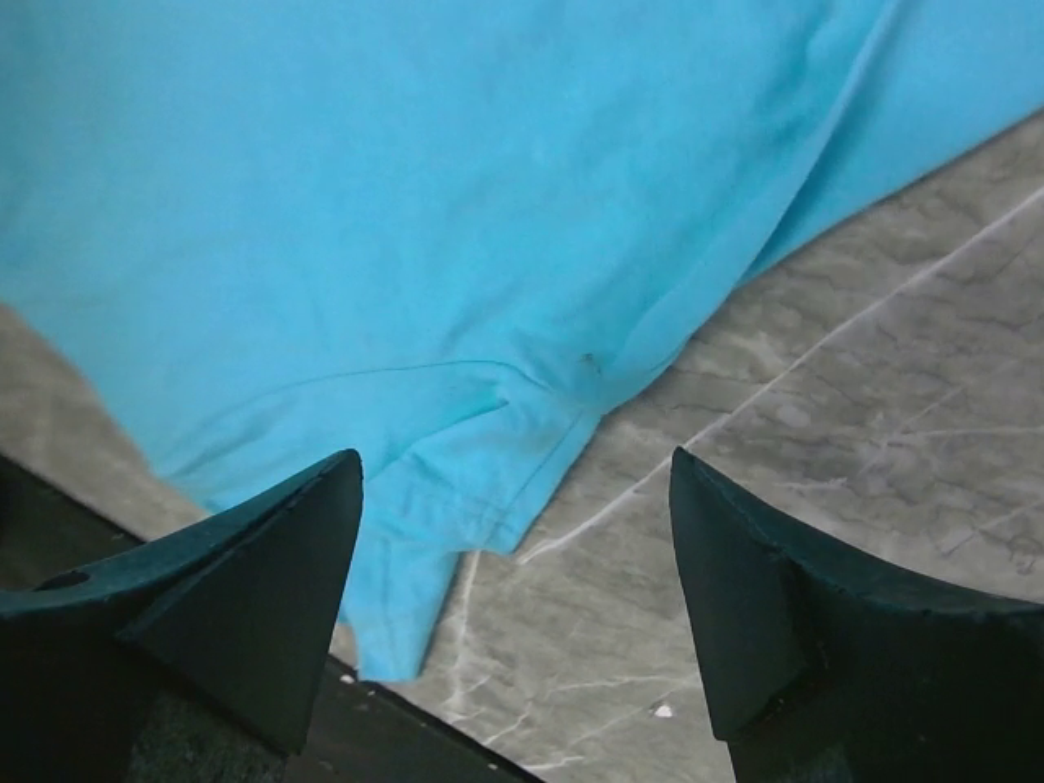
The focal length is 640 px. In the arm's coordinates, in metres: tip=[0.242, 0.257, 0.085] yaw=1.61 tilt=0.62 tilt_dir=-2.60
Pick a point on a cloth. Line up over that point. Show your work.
Cloth: pixel (415, 235)
Spot straight below the gripper: (591, 377)
Gap right in the image ≈ -0.061 m
Gap up in the image ≈ 0.043 m
Image right, in the arm's axes = (cos(yaw), sin(yaw)) = (cos(1.61), sin(1.61)) = (-0.039, 0.999)
Image up, in the arm's axes = (-sin(yaw), cos(yaw)) = (-0.999, -0.039)
Move = gap right * image right + gap up * image up = -0.061 * (-0.039, 0.999) + 0.043 * (-0.999, -0.039) = (-0.041, -0.063) m
Goal = tip + move = (0.242, 0.257) + (-0.041, -0.063) = (0.201, 0.194) m
Length of the move = sqrt((-0.041)^2 + (-0.063)^2) = 0.075 m
Lined up already (within 0.02 m)? 0.075 >= 0.02, so no
